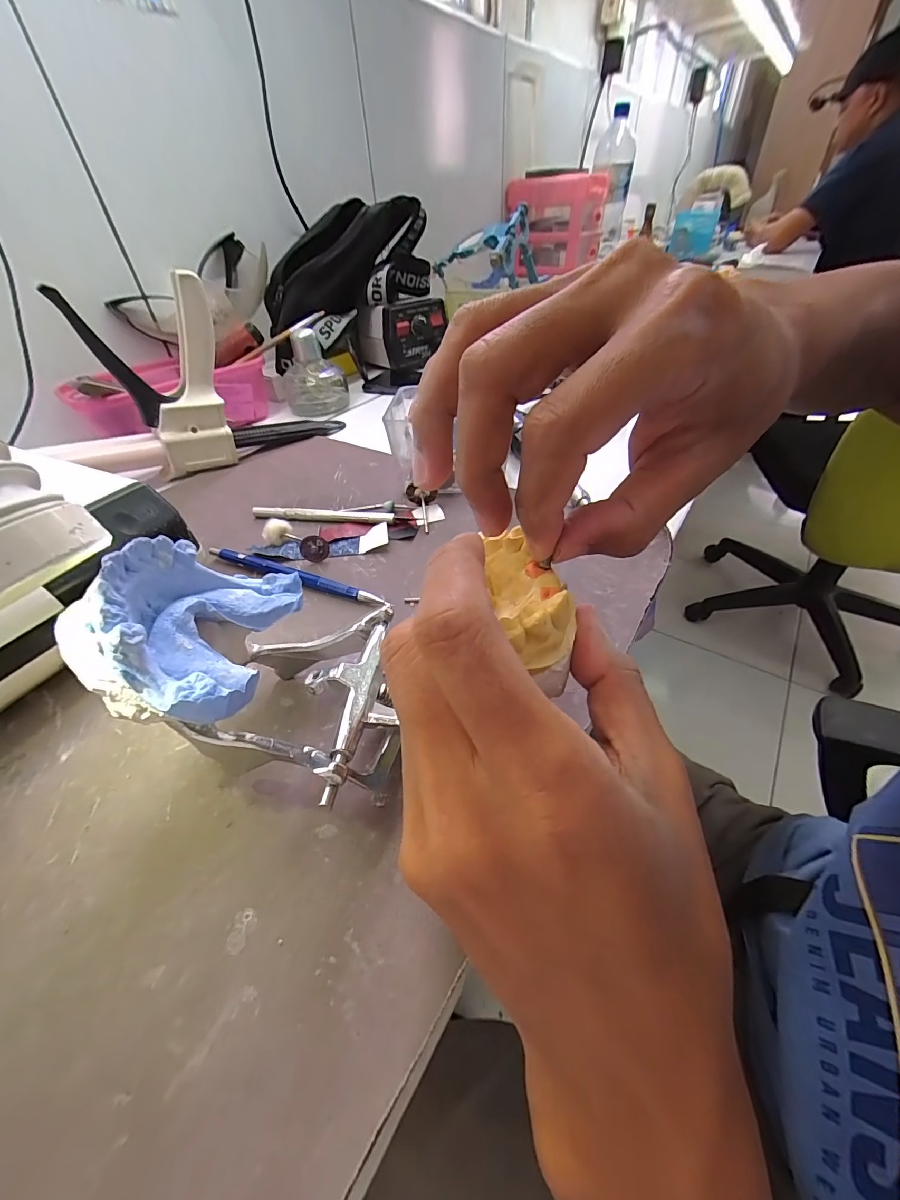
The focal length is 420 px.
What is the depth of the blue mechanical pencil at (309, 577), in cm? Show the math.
Edge pixels: (211, 549), (385, 604)
Physical size parallel to the image plane ≈ 11.6 cm
Apparent size = sqrt((385 - 211)^2 + (604 - 549)^2) = 182 px
Distance from the camera = focal length * physical size / apparent size = 420 * 11.6 / 182 = 26.8 cm
